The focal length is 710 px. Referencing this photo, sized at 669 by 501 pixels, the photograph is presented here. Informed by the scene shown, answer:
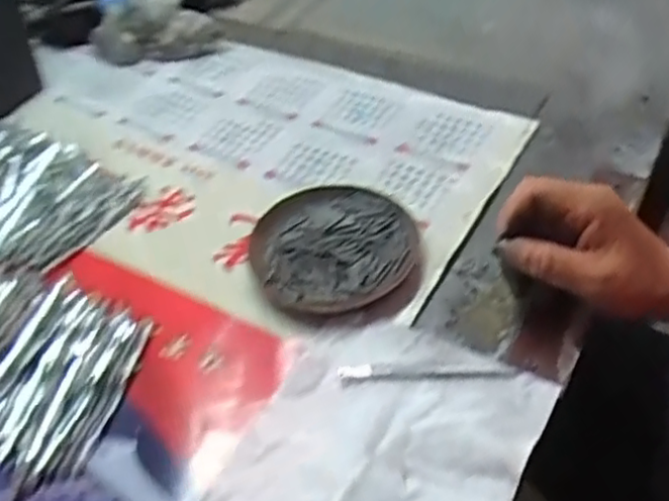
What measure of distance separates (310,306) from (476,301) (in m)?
0.11

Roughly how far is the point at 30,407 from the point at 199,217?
7.40 inches

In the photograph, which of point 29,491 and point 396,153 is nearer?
point 29,491

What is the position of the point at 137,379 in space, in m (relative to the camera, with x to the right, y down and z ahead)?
(-0.123, 0.081, 0.445)

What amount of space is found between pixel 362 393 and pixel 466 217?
0.539ft

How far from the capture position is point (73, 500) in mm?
399

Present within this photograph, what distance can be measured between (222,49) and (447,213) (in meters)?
0.33

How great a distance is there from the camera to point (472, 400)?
401 mm

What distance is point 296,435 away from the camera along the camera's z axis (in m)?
0.40

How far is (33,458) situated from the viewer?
0.40 meters

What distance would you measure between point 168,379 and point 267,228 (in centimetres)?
12.9

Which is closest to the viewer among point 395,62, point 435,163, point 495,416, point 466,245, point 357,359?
point 495,416

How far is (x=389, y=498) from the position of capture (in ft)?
1.21

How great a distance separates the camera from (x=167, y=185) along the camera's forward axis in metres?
0.57

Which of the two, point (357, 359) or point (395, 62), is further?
point (395, 62)

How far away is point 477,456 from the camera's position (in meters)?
0.38

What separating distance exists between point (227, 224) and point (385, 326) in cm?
16.1

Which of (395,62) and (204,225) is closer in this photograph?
(204,225)

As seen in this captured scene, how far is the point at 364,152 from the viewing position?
1.878ft

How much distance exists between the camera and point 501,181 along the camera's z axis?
532mm

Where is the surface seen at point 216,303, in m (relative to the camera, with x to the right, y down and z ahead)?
(-0.081, 0.037, 0.488)

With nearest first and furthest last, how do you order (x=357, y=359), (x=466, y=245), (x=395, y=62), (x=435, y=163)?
1. (x=357, y=359)
2. (x=466, y=245)
3. (x=435, y=163)
4. (x=395, y=62)

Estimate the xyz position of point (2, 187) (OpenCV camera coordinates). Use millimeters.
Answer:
(-263, -50, 561)
